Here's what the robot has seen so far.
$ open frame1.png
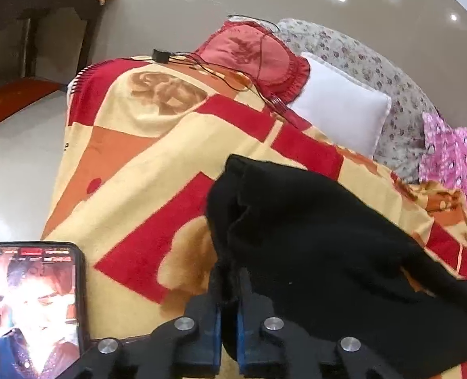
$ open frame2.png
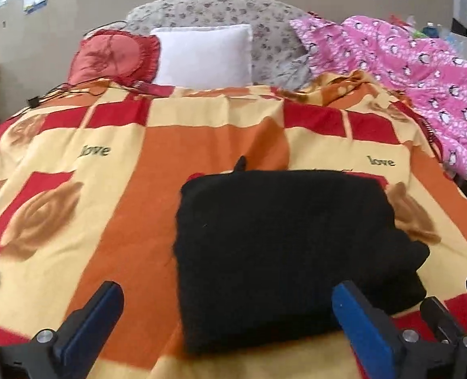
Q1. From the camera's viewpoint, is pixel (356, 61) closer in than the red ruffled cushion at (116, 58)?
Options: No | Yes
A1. No

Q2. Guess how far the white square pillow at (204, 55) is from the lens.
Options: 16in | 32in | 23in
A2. 32in

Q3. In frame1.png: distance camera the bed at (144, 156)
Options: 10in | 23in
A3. 10in

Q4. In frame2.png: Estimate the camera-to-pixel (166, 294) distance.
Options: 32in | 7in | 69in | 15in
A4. 7in

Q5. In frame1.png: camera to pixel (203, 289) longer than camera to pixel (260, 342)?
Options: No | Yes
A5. Yes

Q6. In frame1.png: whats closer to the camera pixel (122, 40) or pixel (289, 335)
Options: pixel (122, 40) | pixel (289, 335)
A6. pixel (289, 335)

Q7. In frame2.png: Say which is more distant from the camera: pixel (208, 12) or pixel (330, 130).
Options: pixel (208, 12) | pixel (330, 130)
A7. pixel (208, 12)

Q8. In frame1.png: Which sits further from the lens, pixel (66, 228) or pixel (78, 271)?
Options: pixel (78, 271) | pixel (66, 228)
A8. pixel (66, 228)

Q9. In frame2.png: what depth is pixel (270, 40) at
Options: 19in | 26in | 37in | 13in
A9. 37in

